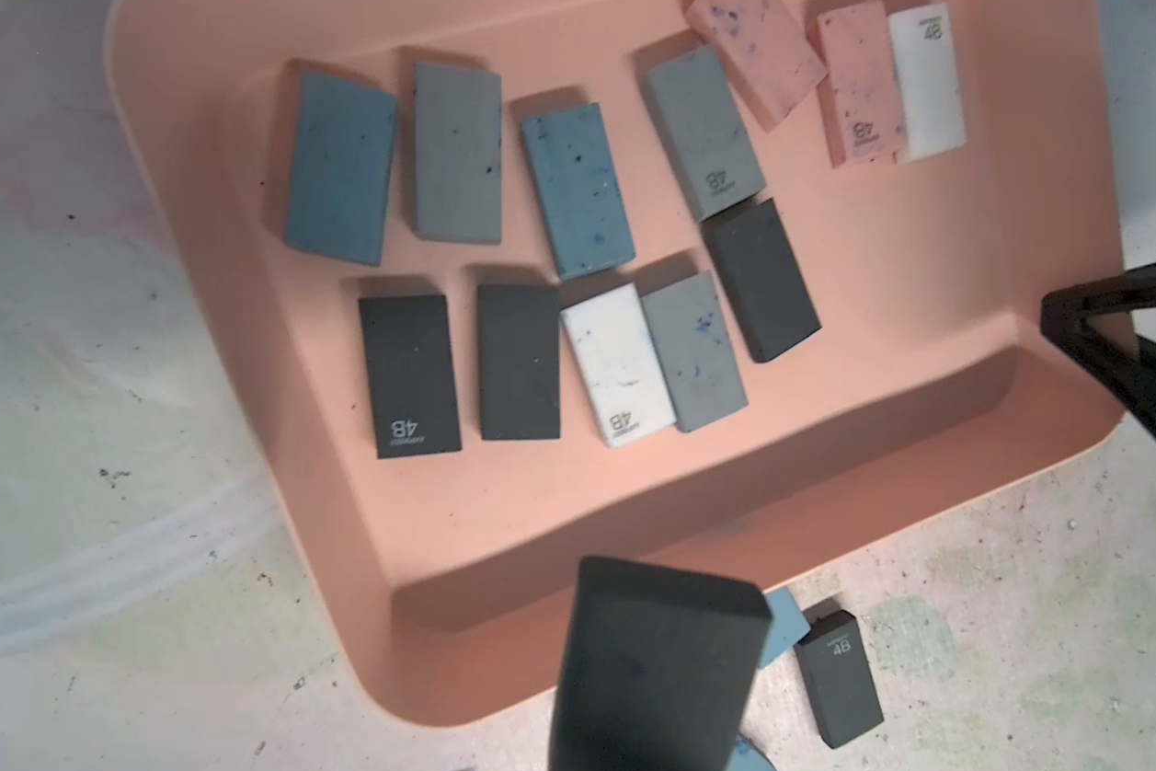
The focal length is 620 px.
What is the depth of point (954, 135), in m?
0.223
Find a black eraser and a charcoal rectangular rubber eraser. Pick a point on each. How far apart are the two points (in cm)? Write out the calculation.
Black eraser: pixel (515, 310), depth ≈ 19.1 cm
Charcoal rectangular rubber eraser: pixel (405, 326), depth ≈ 18.3 cm
Offset in the image plane ≈ 3.2 cm
Depth offset = 19.1 - 18.3 = 0.8 cm
Distance = sqrt(offset in the image plane^2 + depth offset^2) = sqrt(3.2^2 + 0.8^2) = 3.3 cm
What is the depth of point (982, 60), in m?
0.223
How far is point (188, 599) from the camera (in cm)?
18.7
